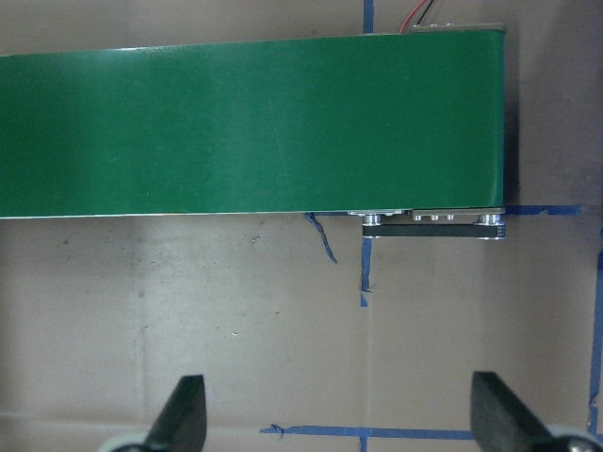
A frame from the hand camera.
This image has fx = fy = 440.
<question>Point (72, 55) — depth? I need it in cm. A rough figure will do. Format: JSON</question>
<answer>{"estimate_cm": 40}</answer>
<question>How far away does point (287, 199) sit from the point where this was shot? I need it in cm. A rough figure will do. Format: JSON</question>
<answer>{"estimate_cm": 39}</answer>
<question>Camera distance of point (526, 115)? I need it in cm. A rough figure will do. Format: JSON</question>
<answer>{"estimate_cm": 44}</answer>
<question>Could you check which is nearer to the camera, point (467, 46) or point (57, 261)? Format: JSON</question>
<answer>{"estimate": "point (467, 46)"}</answer>
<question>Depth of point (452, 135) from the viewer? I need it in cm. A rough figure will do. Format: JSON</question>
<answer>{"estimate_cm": 38}</answer>
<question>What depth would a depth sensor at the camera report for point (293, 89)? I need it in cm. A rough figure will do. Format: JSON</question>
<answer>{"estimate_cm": 39}</answer>
